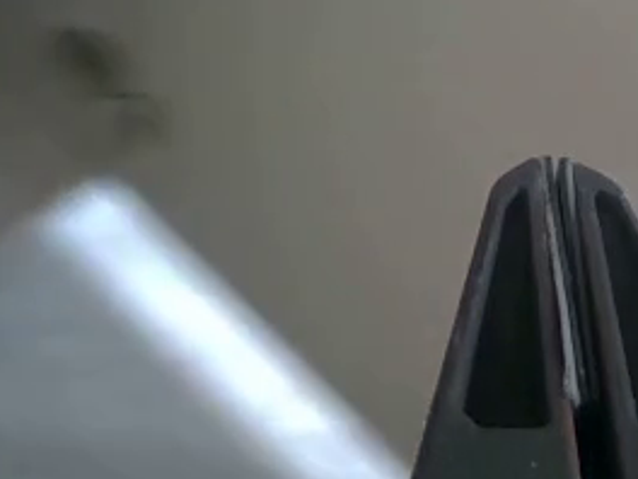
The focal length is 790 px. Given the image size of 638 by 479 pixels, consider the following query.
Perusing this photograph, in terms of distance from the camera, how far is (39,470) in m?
0.707

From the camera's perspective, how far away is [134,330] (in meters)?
0.789

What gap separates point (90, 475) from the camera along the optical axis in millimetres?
719

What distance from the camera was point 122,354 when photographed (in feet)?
2.542

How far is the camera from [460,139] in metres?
0.571

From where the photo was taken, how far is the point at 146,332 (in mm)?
793

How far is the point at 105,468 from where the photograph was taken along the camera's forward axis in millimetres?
727

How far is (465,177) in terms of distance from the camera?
60.2 cm
